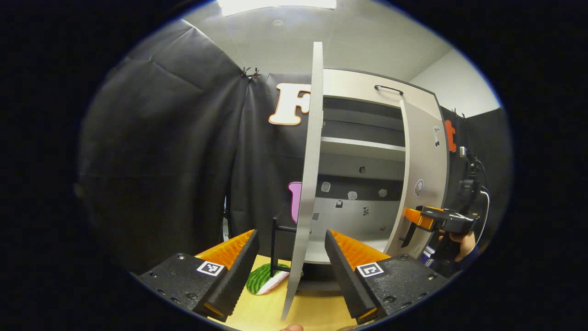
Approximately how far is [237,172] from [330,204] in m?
0.484

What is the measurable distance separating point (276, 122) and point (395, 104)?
0.556m

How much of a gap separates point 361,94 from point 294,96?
1.450 ft

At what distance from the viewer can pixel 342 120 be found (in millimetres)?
660

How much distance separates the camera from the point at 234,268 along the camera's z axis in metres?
0.067

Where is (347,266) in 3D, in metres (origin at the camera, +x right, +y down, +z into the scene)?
(0.034, 0.070, 0.068)

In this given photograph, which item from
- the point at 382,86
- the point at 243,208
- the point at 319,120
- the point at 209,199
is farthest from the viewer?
the point at 243,208

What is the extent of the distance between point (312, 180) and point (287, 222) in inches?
26.07

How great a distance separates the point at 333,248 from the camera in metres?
0.102

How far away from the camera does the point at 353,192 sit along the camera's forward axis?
665 millimetres

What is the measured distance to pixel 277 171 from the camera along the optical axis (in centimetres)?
73.1

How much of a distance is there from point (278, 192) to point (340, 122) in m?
0.512

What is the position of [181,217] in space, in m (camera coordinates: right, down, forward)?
(-0.394, 0.200, 0.381)

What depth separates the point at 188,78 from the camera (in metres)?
0.329

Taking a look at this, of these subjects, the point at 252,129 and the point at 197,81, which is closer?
the point at 197,81

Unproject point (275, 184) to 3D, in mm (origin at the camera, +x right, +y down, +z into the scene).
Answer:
(-89, 95, 729)

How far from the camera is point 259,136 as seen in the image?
723 millimetres

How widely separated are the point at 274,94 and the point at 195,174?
0.632 meters

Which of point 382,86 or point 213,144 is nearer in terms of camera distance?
point 382,86

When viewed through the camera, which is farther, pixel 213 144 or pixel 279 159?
pixel 279 159

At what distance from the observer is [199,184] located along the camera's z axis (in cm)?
47.4

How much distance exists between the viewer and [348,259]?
0.257 ft

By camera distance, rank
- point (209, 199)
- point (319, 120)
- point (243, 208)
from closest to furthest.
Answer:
point (319, 120)
point (209, 199)
point (243, 208)
